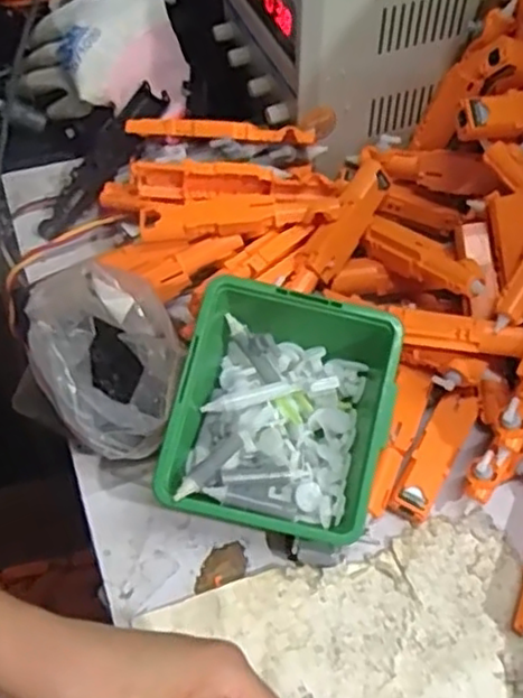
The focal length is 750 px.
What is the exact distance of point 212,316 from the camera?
1.386 ft

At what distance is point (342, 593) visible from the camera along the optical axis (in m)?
0.399

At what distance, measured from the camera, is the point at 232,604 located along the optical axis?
39.4cm

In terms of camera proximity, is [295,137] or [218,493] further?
[295,137]

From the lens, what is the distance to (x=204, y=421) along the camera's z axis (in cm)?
41.3

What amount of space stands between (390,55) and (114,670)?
36.2cm

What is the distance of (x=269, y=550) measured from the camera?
0.410m

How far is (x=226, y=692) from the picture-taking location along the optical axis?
30.0cm

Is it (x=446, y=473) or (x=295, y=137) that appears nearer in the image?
(x=446, y=473)

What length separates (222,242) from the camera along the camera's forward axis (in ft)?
1.502

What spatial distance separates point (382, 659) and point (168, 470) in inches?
5.82

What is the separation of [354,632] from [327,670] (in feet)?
0.077

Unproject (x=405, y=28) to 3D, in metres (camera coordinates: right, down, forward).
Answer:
(0.086, -0.187, 0.436)

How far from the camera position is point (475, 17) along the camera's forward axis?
44.1 centimetres

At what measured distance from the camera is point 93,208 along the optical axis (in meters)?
0.510

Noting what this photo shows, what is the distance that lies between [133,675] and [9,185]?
34.0 cm

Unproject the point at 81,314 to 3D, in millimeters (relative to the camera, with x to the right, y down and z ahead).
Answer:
(-96, -19, 418)

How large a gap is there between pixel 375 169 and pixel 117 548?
0.274 meters

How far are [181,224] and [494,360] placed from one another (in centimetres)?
19.9

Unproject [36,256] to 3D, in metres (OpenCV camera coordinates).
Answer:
(-0.140, -0.059, 0.491)
